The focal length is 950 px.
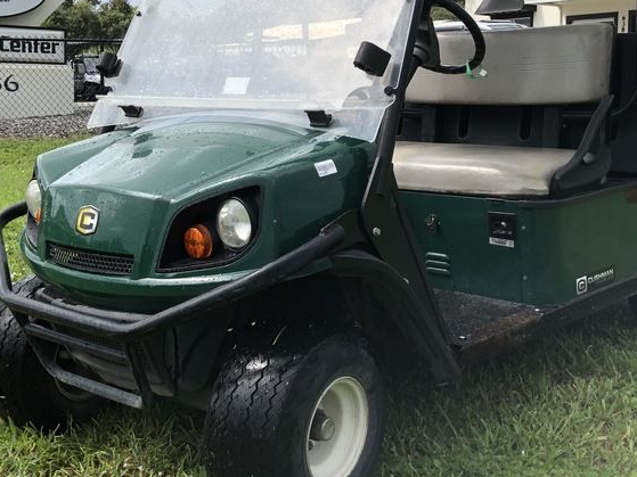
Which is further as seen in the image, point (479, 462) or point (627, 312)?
point (627, 312)

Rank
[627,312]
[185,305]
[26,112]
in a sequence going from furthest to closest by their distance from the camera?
[26,112] > [627,312] > [185,305]

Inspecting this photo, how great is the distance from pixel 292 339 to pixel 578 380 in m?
1.48

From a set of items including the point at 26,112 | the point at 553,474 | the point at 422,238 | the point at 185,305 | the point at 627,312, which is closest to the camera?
the point at 185,305

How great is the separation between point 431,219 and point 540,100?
30.4 inches

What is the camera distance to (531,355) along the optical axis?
154 inches

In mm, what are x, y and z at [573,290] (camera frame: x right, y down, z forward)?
(930, 191, 3448)

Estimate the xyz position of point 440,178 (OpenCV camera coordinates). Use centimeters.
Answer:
(45, -22, 350)

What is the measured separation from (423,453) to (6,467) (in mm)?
1318

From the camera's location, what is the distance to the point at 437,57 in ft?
9.34

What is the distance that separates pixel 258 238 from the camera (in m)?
2.49

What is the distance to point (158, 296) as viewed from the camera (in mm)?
2502

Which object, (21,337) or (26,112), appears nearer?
(21,337)

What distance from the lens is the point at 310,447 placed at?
278cm

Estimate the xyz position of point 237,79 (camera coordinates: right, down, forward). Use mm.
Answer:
(-264, -522, 3106)

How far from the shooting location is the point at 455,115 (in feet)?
14.5

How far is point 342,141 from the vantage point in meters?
2.74

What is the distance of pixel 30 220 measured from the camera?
3.05 m

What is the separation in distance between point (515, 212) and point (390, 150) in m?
0.75

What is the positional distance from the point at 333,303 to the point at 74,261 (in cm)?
74

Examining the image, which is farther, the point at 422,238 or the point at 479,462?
the point at 422,238

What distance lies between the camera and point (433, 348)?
282cm

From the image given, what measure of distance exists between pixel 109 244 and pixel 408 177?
1.39 metres
